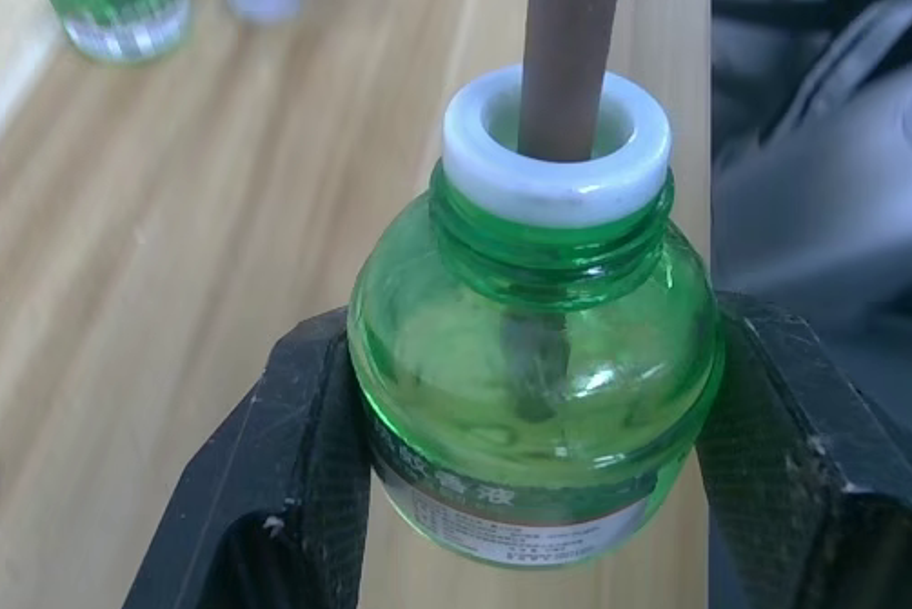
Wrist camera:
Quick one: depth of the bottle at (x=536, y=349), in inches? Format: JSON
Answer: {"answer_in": 2.7}
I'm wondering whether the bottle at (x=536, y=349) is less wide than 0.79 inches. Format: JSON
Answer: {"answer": false}
